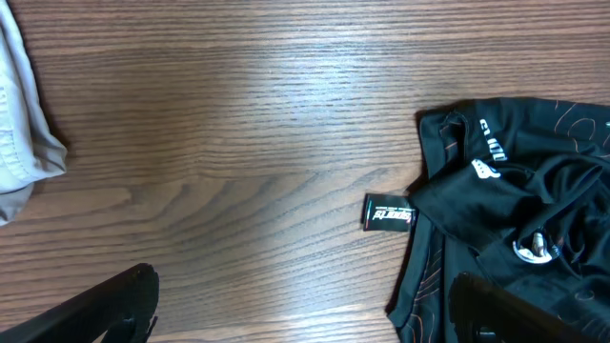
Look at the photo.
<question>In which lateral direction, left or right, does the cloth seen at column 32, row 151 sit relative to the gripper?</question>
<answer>left</answer>
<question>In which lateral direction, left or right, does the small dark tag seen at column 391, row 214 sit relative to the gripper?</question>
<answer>right</answer>
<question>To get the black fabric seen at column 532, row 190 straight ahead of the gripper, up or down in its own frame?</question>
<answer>down</answer>
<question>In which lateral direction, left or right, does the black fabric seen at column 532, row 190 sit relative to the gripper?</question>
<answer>right</answer>
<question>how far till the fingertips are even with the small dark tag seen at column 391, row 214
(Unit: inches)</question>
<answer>5.4</answer>
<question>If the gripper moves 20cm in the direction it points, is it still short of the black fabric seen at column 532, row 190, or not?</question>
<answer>Nope</answer>
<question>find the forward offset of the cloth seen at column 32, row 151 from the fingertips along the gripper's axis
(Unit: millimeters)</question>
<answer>87</answer>
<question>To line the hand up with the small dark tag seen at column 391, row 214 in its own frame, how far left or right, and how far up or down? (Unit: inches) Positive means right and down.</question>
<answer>[2.7, 2.6]</answer>
